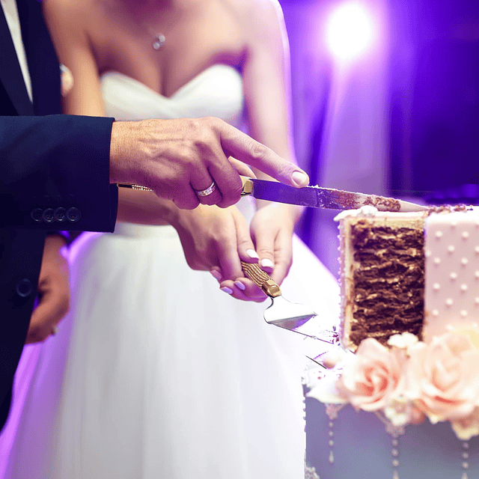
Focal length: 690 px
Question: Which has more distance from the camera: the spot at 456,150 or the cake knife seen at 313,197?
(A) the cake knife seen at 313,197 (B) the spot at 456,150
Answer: B

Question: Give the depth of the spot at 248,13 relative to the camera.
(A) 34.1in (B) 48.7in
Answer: A

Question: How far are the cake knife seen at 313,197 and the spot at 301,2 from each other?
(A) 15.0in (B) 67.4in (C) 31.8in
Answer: A

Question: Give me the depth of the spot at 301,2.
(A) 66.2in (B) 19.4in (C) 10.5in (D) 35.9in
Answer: D

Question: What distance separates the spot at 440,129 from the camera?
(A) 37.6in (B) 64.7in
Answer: A

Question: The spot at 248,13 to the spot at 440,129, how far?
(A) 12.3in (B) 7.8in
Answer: A

